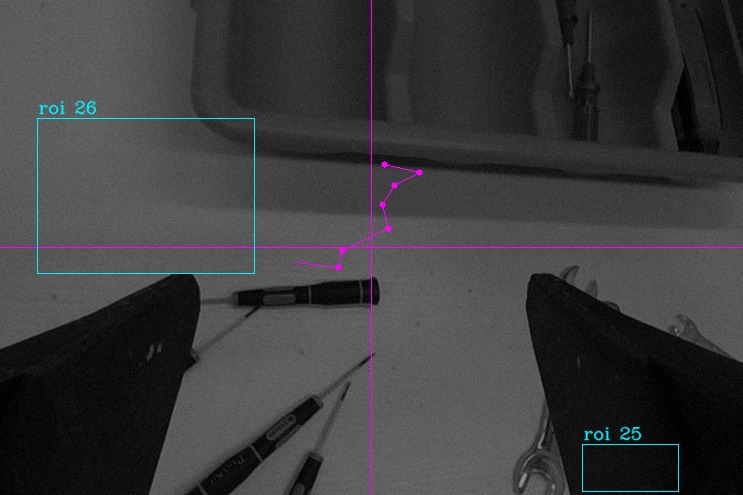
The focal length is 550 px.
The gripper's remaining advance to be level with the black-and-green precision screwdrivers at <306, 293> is 113 millimeters.
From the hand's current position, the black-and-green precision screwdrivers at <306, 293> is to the left.
